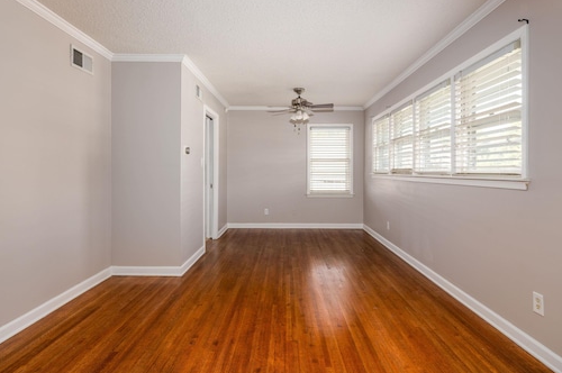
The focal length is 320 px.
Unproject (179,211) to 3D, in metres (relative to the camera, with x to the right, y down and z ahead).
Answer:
(-1.18, 0.29, 3.78)

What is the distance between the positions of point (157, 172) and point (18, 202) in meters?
1.39

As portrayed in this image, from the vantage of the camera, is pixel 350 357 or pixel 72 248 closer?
pixel 350 357

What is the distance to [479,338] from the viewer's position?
239 cm

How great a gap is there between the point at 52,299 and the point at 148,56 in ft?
8.59

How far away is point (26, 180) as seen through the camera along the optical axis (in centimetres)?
259

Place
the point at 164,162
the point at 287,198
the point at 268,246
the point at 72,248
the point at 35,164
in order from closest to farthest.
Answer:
the point at 35,164 < the point at 72,248 < the point at 164,162 < the point at 268,246 < the point at 287,198

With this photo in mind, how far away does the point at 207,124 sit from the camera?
18.2 feet

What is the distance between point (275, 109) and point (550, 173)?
5034 millimetres

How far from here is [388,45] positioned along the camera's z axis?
3325mm

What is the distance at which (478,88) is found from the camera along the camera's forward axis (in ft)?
8.91

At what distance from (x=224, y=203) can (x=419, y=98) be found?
4.02 meters

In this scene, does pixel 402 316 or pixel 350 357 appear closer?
pixel 350 357

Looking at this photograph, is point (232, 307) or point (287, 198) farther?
point (287, 198)

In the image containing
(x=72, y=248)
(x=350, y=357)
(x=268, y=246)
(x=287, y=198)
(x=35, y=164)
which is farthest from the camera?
(x=287, y=198)

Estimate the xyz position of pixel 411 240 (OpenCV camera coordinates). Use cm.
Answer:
(167, 69, 415)

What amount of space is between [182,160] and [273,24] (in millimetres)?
1864

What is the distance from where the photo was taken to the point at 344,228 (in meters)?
6.68

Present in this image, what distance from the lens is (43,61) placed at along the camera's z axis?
270 centimetres

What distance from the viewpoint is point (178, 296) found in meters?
3.24

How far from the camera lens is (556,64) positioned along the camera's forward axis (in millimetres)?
1923

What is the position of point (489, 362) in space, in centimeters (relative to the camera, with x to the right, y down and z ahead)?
(133, 112, 211)

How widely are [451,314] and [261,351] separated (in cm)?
166
